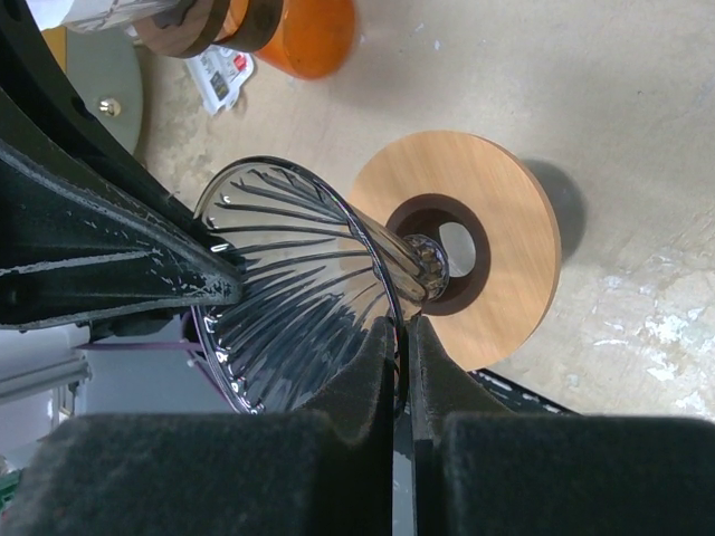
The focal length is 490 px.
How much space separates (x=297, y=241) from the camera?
0.19 m

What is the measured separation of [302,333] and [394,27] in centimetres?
29.4

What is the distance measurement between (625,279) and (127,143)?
53.2 cm

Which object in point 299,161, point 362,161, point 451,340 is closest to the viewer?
point 451,340

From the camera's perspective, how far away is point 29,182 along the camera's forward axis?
15.9 cm

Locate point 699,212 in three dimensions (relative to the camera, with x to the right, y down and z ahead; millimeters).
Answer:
(213, -35, 280)

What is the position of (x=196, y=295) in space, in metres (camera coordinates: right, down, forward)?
(-0.060, 0.010, 0.188)

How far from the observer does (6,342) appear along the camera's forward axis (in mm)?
707

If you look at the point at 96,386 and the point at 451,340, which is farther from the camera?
the point at 96,386

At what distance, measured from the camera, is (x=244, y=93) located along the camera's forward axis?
0.50 m

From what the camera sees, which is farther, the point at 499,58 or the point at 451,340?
the point at 499,58

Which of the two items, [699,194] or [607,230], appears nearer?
[699,194]

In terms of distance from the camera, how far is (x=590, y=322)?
33.1 centimetres

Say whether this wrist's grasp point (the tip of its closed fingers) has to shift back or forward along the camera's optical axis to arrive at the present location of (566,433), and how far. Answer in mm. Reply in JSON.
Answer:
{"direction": "back", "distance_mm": 117}

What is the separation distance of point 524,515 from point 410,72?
15.64 inches

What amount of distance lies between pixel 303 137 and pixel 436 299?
0.913 ft

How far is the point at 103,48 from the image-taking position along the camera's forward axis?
534mm

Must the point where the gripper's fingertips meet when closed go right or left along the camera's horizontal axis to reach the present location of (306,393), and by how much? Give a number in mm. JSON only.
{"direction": "left", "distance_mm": 33}

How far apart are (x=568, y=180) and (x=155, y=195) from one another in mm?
264

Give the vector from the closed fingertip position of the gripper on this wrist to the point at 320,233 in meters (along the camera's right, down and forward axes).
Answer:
(-0.028, -0.030, 0.038)

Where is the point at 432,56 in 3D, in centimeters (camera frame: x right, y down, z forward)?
(5.9, -16.3, 37.2)

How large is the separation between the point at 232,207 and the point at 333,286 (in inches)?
1.91

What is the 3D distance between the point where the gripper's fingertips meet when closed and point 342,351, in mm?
50

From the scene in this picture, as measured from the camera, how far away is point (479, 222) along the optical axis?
22.0 centimetres

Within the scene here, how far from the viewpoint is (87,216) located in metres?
0.17

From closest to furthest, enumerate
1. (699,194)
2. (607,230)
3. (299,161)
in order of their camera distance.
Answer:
1. (699,194)
2. (607,230)
3. (299,161)

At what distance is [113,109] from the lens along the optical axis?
54.0 centimetres
